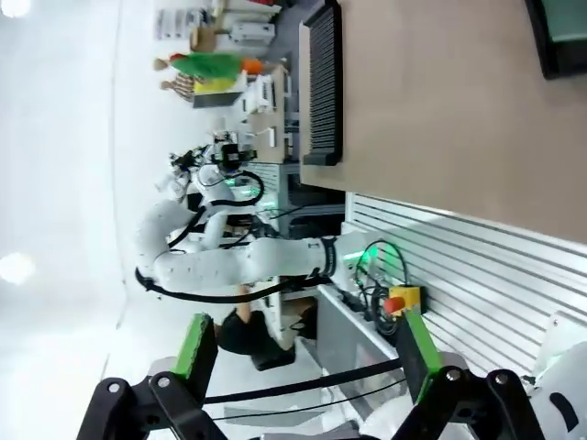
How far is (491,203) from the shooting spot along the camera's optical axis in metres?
0.413

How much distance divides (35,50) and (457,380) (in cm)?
606.1

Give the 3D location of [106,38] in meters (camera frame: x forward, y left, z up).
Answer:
(3.898, 2.915, 2.932)

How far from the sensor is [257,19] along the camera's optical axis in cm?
415.1

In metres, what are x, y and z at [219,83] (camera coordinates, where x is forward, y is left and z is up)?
(4.338, 1.094, 2.067)

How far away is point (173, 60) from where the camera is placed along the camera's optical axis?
3403mm

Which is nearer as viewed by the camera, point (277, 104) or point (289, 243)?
point (289, 243)

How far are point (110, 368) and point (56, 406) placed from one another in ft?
3.112

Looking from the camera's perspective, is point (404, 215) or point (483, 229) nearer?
point (483, 229)

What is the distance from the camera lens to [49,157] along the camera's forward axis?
4.082 meters

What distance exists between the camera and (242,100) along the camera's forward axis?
8.981 feet

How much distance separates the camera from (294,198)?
2.177 m

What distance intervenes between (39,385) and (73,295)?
2373mm

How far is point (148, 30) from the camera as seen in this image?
4111 mm

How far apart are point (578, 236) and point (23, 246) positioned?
6.265 meters

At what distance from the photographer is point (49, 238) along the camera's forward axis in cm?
438.4

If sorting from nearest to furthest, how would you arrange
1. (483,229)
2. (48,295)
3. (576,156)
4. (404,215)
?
(576,156), (483,229), (404,215), (48,295)

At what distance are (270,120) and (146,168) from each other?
3418 mm

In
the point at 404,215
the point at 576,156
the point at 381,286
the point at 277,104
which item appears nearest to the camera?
the point at 576,156

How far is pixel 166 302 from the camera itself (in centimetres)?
531.3

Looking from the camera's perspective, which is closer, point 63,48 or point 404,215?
point 404,215

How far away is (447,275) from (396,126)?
13.89 inches

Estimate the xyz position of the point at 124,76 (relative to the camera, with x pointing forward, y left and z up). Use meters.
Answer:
(4.208, 2.625, 2.320)
